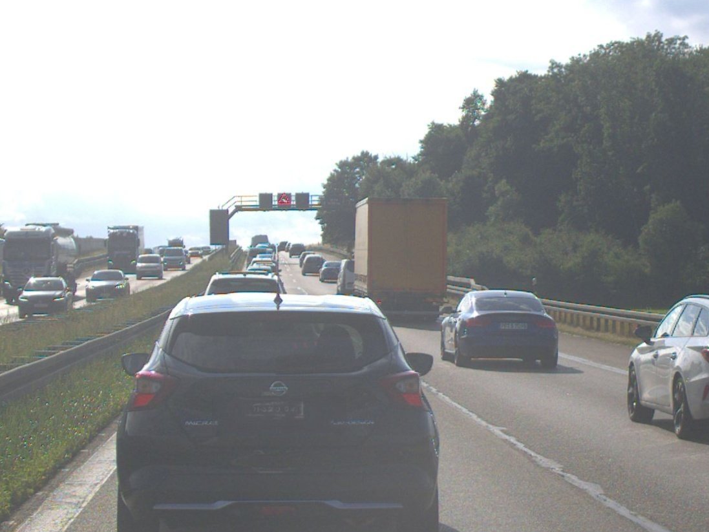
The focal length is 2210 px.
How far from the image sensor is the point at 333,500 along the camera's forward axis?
11294 mm

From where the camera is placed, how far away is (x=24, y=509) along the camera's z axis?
47.7ft

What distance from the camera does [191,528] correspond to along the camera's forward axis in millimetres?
11804

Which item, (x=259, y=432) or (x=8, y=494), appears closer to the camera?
(x=259, y=432)

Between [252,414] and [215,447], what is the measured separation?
0.26m

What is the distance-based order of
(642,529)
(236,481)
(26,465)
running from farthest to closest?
(26,465), (642,529), (236,481)

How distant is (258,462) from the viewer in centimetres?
1127

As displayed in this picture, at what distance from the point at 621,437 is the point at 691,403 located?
89 cm

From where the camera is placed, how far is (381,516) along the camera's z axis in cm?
1137

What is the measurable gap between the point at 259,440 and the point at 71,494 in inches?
196

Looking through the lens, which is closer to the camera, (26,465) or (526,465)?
(26,465)

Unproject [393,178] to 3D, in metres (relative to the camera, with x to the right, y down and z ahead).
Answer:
(1.24, -2.77, 70.72)

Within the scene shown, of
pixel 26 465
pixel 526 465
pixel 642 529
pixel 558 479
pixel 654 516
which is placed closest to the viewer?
pixel 642 529

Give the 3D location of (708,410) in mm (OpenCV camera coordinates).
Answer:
(3478, 1412, 21730)

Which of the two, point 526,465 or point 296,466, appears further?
point 526,465

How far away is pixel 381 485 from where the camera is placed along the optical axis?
1133 centimetres

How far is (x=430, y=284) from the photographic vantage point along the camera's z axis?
232 feet

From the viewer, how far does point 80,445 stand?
18931 millimetres

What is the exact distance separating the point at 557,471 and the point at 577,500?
233 cm

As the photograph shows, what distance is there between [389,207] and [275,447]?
193 ft

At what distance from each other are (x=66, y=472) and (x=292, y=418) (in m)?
6.11

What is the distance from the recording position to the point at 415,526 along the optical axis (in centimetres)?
1147

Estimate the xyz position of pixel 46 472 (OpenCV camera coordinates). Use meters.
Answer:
(-2.30, 1.53, 16.48)
